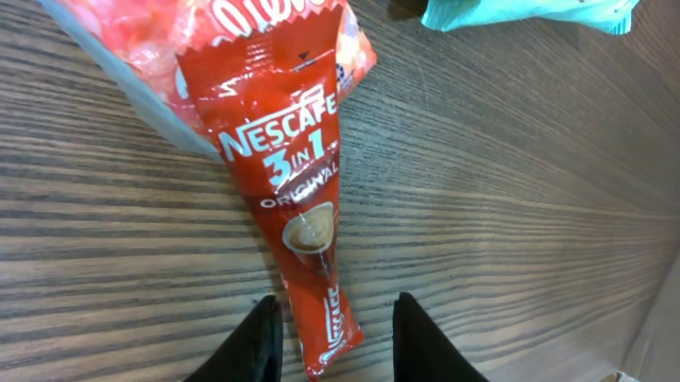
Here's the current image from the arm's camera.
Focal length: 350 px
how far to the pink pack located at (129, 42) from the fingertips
3.1 in

